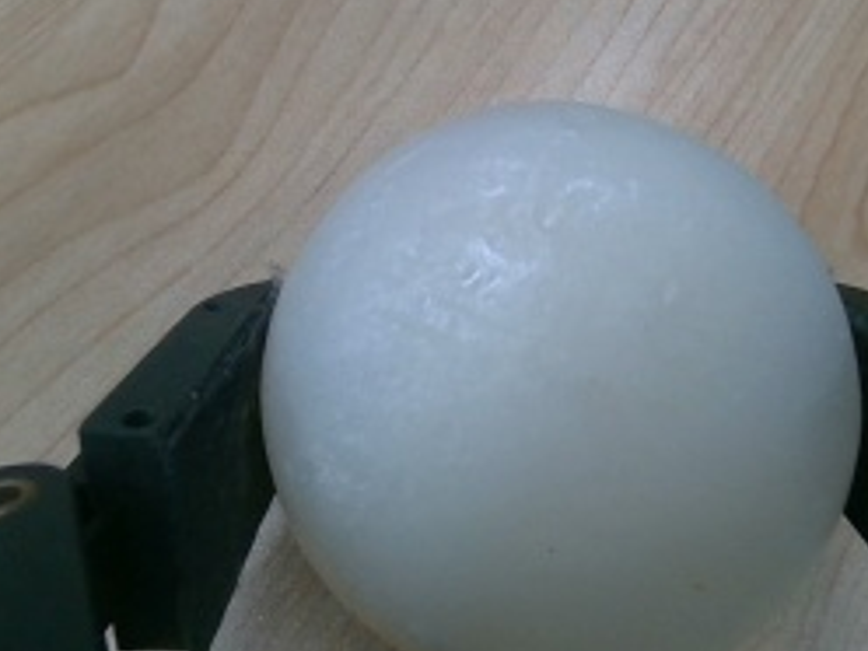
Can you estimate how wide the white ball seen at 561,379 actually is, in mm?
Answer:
My estimate is 58mm.
